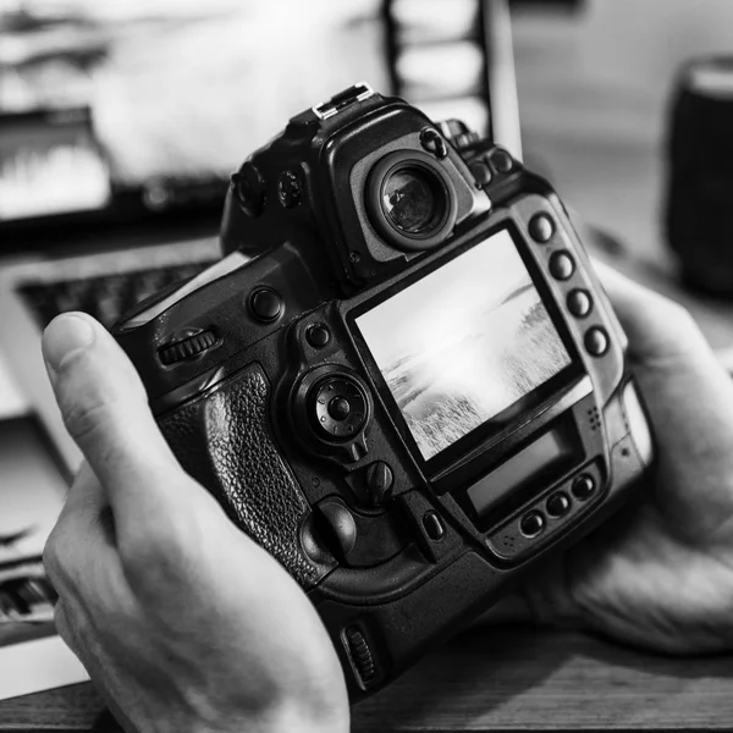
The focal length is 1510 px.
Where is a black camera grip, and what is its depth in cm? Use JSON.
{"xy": [243, 467], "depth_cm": 47.8}
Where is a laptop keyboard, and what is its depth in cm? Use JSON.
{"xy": [105, 291], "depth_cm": 76.7}
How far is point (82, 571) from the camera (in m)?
0.47
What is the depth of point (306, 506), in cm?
48.7
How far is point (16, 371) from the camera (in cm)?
69.7
